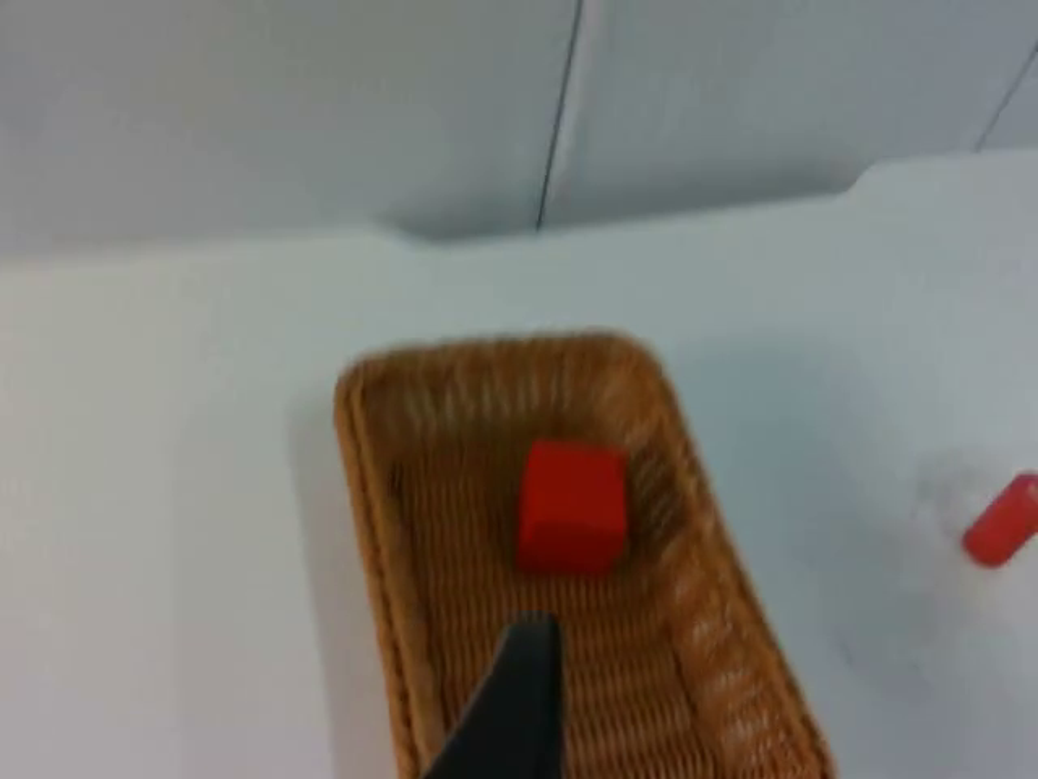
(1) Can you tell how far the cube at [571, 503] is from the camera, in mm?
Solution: The camera sees the cube at [571, 503] at a depth of 499 mm.
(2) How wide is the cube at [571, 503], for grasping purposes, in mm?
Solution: In reality, the cube at [571, 503] is 52 mm wide.
